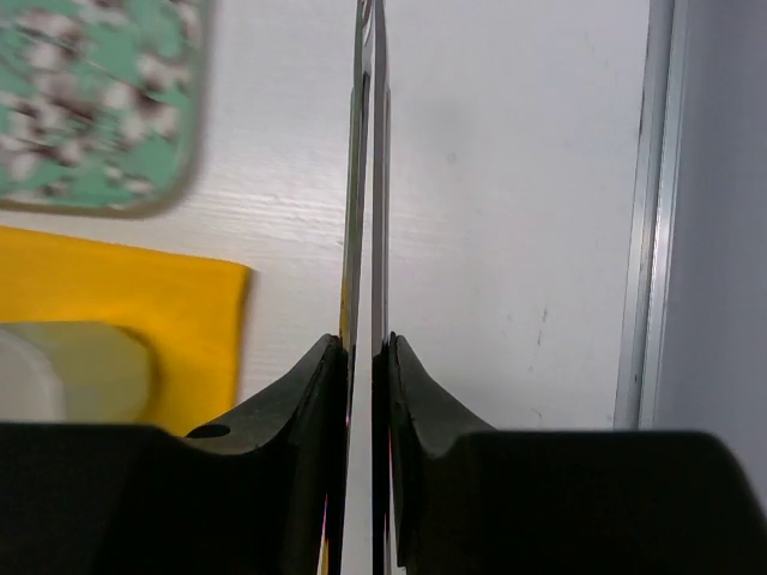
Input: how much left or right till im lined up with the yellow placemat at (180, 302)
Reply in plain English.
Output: Laterally, the yellow placemat lies away from the gripper tips by 12.9 cm left.
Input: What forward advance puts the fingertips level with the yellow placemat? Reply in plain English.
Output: The forward offset of the yellow placemat from the gripper's fingertips along the approach axis is 10.9 cm.
